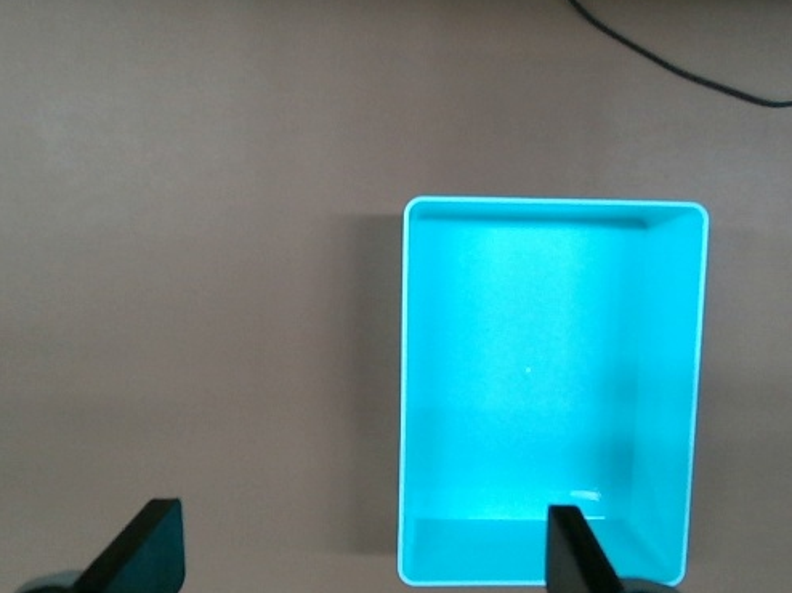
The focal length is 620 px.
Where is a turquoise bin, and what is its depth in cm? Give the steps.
Position in the image: (555, 311)
Endpoints: (402, 391), (695, 396)
Size in pixels = sqrt((695 - 402)**2 + (396 - 391)**2) = 293 px
Actual size ~ 25.8 cm
Depth = focal length * actual size / size in pixels = 620 * 25.8 / 293 = 54.6 cm
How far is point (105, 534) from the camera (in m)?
0.609
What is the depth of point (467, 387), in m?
0.598
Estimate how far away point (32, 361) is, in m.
0.592
